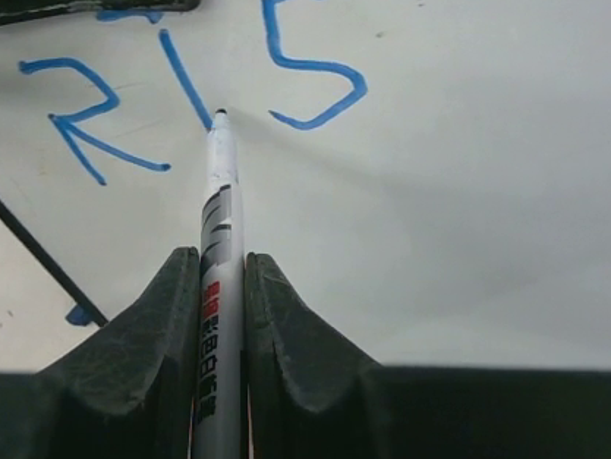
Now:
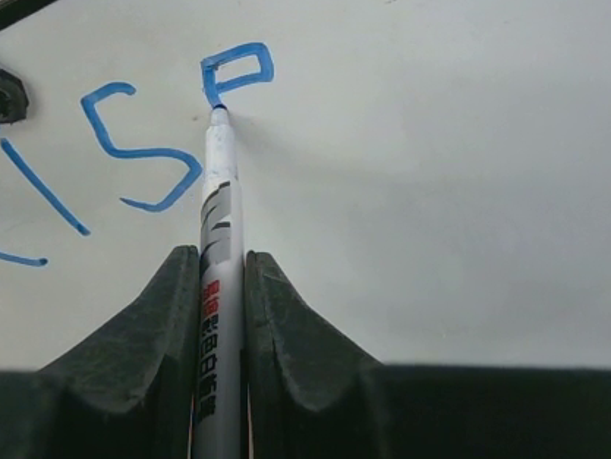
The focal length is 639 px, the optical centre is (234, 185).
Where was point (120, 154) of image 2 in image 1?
[286, 63]
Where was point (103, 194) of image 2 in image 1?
[252, 103]
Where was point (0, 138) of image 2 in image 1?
[160, 28]
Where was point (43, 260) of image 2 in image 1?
[166, 165]
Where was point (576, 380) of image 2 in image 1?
on the gripper
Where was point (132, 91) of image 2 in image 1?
out of view
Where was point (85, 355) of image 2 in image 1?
on the gripper
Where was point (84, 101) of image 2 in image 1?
out of view
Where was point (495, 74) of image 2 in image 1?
out of view
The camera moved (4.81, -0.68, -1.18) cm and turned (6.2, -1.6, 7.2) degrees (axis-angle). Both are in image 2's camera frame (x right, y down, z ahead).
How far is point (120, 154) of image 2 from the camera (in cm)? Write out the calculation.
In image 1: (286, 63)
Lens distortion: small
With the camera's turn undone = (286, 63) rotated by (-6.2, 1.6, -7.2) degrees = (292, 127)
Disparity in x = 292 - 120 = 172 px
Pixels from centre = 292 - 234 = 58 px
Depth = (focal length · move right - pixels from centre · move ahead) / disparity = (639 · 4.81 - 58 · (-1.18)) / 172 = (3073.59 - (-68.44)) / 172 = 3142.03 / 172 = 18.3 cm
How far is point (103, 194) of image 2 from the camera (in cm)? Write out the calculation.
In image 1: (252, 103)
Lens distortion: small
With the camera's turn undone = (252, 103) rotated by (-6.2, 1.6, -7.2) degrees = (264, 170)
Disparity in x = 264 - 103 = 161 px
Pixels from centre = 264 - 234 = 30 px
Depth = (focal length · move right - pixels from centre · move ahead) / disparity = (639 · 4.81 - 30 · (-1.18)) / 161 = (3073.59 - (-35.4)) / 161 = 3108.99 / 161 = 19.3 cm
